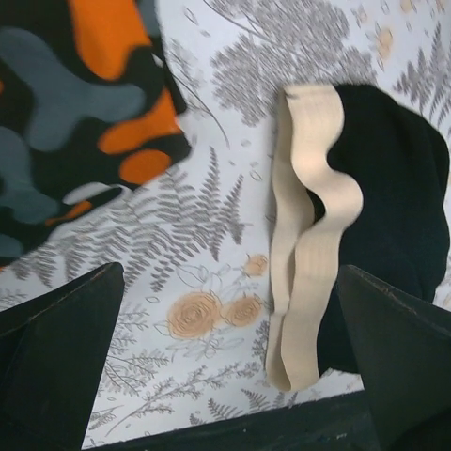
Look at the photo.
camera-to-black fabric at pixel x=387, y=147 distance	26 centimetres
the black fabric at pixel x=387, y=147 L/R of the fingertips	Right
